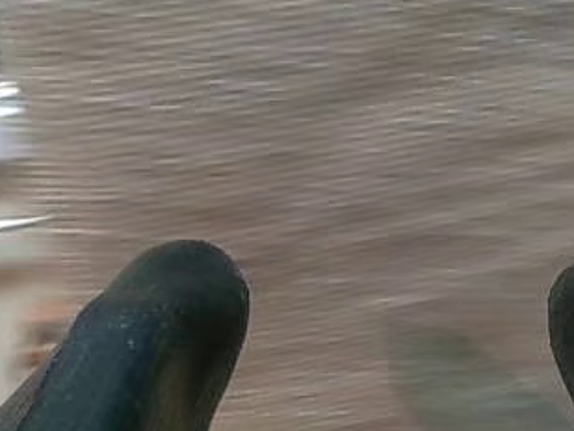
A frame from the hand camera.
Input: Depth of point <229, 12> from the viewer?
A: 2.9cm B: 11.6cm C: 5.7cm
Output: B
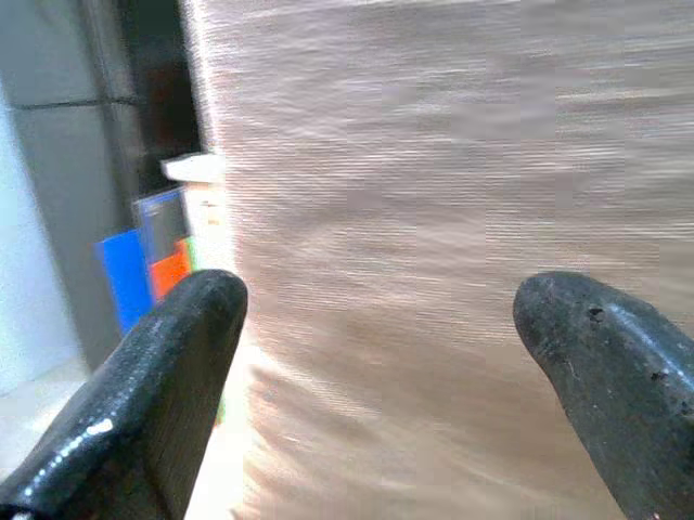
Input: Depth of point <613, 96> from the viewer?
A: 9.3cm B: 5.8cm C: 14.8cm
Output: C
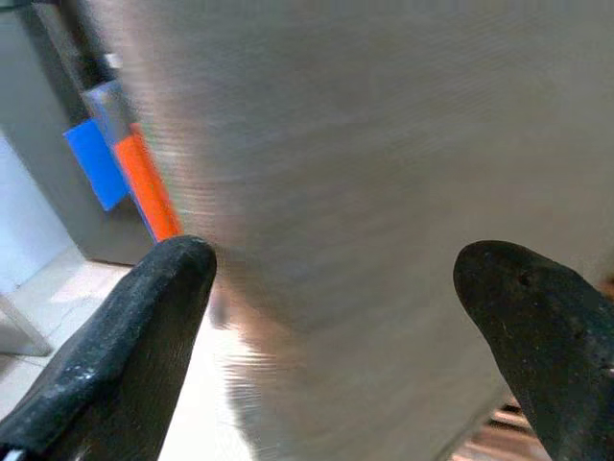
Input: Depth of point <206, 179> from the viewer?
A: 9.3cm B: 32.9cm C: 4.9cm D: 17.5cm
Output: A
